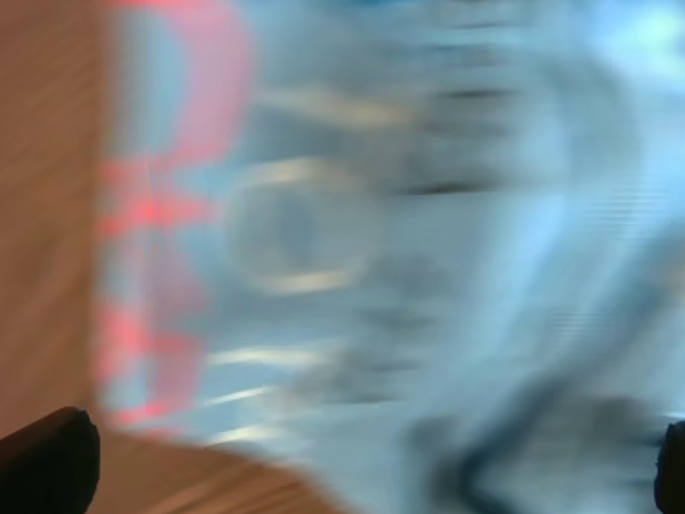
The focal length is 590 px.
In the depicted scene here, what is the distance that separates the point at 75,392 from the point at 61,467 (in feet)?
0.58

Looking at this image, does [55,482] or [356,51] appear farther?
[356,51]

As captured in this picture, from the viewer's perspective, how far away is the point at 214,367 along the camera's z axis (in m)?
0.24

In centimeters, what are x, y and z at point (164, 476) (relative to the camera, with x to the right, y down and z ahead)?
(-7.4, 9.2, 25.7)

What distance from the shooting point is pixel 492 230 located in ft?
0.67

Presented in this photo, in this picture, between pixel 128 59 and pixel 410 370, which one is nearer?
pixel 128 59

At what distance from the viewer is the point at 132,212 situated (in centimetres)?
22.3

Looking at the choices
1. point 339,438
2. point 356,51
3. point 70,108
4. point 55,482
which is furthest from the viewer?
point 339,438

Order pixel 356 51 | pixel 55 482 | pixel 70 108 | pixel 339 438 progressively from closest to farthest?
1. pixel 55 482
2. pixel 356 51
3. pixel 70 108
4. pixel 339 438

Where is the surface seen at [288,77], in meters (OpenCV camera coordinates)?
(-0.018, -0.061, 0.200)

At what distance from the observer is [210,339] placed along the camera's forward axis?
0.23 m

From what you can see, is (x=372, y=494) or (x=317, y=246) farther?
(x=372, y=494)

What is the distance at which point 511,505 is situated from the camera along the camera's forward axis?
9.39 inches

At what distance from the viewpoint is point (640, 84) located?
0.18 meters

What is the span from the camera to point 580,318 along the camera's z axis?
0.689 ft

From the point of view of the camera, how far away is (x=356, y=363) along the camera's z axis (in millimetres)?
229

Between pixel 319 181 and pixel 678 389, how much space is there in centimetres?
15.4

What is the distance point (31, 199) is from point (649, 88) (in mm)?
223

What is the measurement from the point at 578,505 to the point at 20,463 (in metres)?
0.22

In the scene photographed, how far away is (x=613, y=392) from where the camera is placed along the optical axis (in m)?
0.22

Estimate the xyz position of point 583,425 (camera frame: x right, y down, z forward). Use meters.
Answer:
(0.093, 0.065, 0.224)

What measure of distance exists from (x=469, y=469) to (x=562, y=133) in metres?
0.14

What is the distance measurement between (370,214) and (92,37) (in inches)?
4.48
